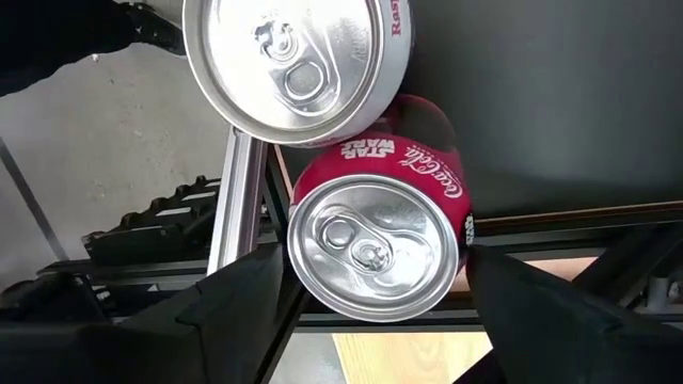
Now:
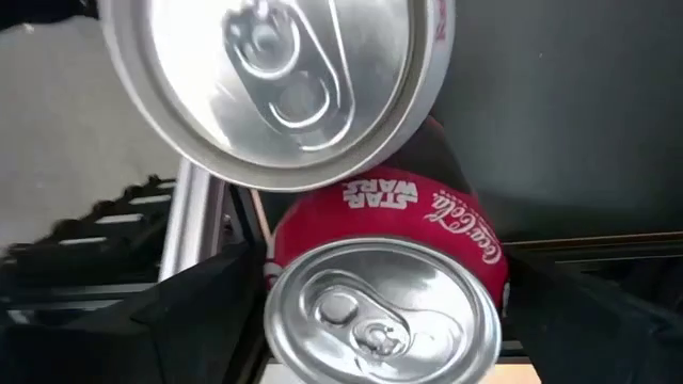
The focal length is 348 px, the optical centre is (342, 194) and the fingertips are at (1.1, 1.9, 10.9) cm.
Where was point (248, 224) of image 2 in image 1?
[282, 210]
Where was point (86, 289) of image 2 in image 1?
[152, 267]
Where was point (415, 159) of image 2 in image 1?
[406, 129]
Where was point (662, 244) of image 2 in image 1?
[666, 212]
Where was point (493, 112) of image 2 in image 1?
[492, 97]
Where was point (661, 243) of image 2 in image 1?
[665, 211]
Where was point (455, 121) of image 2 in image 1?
[462, 109]
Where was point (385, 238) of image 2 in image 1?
[368, 175]
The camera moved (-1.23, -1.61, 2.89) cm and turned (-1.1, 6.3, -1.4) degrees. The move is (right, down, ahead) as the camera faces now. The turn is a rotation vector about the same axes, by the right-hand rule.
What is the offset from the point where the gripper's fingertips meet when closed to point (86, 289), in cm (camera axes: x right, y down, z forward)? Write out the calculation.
Match in image 1: (152, 267)
Lens distortion: small
With the camera's turn undone = (152, 267) rotated by (1.1, -6.3, 1.4) degrees = (98, 259)
Shift in y = 259 - 289 = -30 px
Pixels from centre = 259 - 194 = 65 px
Depth = (focal length × move down - pixels from centre × move ahead) / shift = (348 × (-1.61) - 65 × 2.89) / (-30) = (-560.28 - 187.85) / (-30) = -748.13 / (-30) = 24.9 cm
Right of the camera ≈ -18.5 cm
Down from the camera ≈ 6.9 cm
From the fingertips = (right, down, depth) - fingertips = (-18.5, 6.9, 24.9) - (1.1, 1.9, 10.9) = (-19.6, 5.0, 14.0) cm
Between the fingers? no
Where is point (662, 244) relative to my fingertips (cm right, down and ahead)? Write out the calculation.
Match in image 1: (666, 212)
Lens distortion: small
With the camera's turn undone = (666, 212) rotated by (1.1, -6.3, 1.4) degrees = (600, 211)
Shift in x = 600 - 662 = -62 px
Pixels from centre = 600 - 342 = 258 px
Depth = (focal length × move right - pixels from centre × move ahead) / shift = (348 × (-1.23) - 258 × 2.89) / (-62) = (-428.04 - 745.62) / (-62) = -1173.66 / (-62) = 18.9 cm
Right of the camera ≈ 17.6 cm
Down from the camera ≈ 2.8 cm
From the fingertips = (right, down, depth) - fingertips = (17.6, 2.8, 18.9) - (1.1, 1.9, 10.9) = (16.5, 0.9, 8.0) cm
Between the fingers? no
